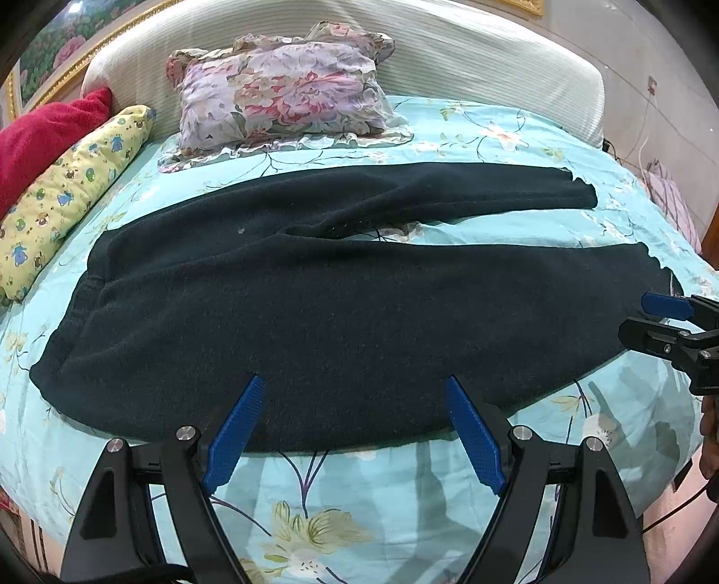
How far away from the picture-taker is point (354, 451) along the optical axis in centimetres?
14.8

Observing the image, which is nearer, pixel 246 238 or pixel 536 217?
pixel 246 238

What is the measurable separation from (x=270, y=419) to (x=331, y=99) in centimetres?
46.4

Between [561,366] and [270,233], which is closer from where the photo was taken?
[561,366]

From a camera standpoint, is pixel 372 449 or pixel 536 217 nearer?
pixel 372 449

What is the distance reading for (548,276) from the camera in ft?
0.655

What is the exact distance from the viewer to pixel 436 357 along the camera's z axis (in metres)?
0.175

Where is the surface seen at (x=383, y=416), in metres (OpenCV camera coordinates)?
(0.018, 0.069, 0.157)

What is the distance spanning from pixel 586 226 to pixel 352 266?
0.333 metres

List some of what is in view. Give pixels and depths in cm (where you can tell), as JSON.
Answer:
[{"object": "pants", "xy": [342, 305], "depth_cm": 20.2}, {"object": "turquoise floral bedsheet", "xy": [360, 485], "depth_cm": 13.4}, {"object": "floral pillow", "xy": [283, 94], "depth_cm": 35.5}, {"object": "yellow bolster", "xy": [68, 192]}, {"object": "red cushion", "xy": [36, 130]}]

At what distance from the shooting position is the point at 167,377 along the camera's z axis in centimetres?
17.1

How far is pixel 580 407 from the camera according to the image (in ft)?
0.471

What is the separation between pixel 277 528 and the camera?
0.383 feet

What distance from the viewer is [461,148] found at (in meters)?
0.392

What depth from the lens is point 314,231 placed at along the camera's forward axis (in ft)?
0.810

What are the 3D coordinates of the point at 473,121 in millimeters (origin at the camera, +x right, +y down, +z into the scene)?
(250, -377, 448)

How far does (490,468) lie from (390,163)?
0.396 m

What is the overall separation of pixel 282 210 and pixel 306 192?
0.106ft
